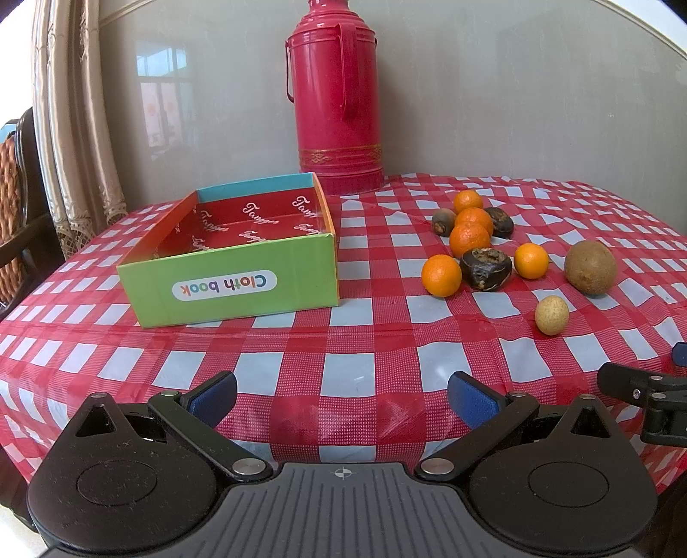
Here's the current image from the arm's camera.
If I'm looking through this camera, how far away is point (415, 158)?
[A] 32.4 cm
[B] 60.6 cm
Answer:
B
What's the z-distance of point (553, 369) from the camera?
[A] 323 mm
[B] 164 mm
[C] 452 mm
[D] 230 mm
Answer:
B
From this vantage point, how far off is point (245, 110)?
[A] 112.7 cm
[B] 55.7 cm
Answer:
B
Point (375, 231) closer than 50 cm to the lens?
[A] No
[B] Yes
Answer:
B
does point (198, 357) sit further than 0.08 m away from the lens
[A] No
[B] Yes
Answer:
B
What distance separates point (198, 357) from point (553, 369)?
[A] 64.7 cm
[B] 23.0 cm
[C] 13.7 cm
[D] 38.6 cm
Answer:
B
